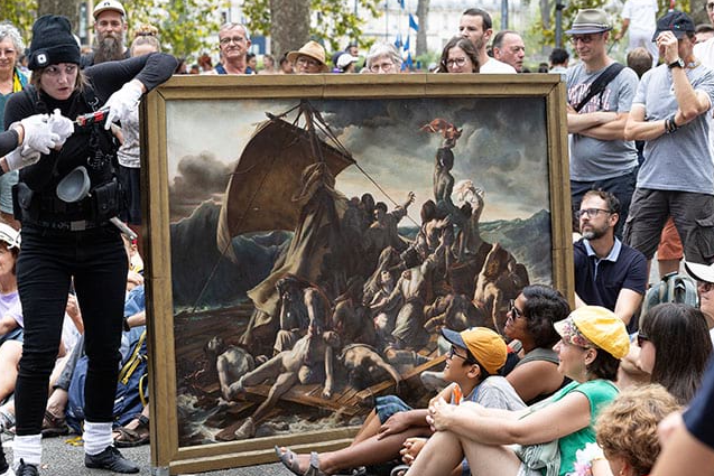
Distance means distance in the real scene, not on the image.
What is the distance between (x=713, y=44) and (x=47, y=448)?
5.09 meters

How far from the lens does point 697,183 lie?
9092 mm

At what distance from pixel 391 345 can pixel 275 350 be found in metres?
0.67

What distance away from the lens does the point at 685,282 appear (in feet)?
24.1

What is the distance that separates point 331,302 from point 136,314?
1.68m

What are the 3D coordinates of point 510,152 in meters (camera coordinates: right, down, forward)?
(0.85, -0.47, 8.28)

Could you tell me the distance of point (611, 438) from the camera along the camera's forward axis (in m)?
4.27

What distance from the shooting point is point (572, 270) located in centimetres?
833

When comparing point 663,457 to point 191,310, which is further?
point 191,310

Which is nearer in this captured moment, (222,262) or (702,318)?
(702,318)

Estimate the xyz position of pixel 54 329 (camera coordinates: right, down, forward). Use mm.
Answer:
(-1409, 428, 7016)

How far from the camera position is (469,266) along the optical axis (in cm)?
816

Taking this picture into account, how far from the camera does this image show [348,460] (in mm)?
7022

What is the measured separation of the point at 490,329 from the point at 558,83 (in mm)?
1676

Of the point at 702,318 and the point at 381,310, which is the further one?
the point at 381,310

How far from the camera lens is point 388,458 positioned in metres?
7.10

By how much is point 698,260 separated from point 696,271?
172 cm

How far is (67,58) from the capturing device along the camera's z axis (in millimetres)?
6719

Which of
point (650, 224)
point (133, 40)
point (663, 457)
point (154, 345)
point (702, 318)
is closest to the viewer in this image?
point (663, 457)

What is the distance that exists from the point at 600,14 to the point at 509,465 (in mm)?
4544

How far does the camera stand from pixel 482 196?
820 centimetres

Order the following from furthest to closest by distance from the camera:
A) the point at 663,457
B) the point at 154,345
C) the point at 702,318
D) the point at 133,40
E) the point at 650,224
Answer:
the point at 133,40
the point at 650,224
the point at 154,345
the point at 702,318
the point at 663,457

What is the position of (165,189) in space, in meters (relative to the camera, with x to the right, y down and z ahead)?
(-0.91, -0.23, 7.17)
